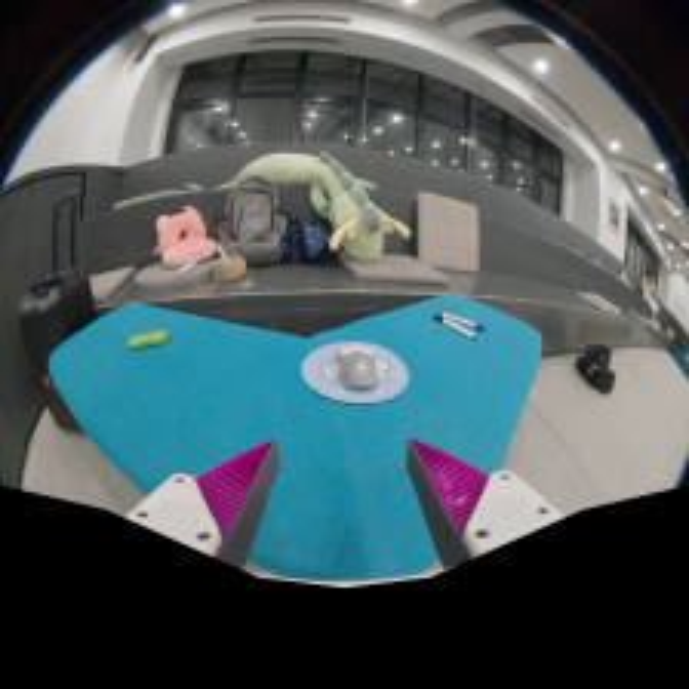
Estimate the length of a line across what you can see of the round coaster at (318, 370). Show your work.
True size ≈ 19.7 cm
Edge pixels: (302, 373), (407, 373)
Apparent size = 407 − 302 = 105 px
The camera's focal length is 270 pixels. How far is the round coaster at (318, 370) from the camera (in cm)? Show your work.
Distance = focal length × true size ÷ apparent size = 270 × 19.7 ÷ 105 = 50.7 cm
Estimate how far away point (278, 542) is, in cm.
21.6
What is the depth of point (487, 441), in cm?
35.9
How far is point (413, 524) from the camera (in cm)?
24.5
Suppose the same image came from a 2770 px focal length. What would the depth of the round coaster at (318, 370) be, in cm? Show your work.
Distance = focal length × true size ÷ apparent size = 2770 × 19.7 ÷ 105 = 519.7 cm
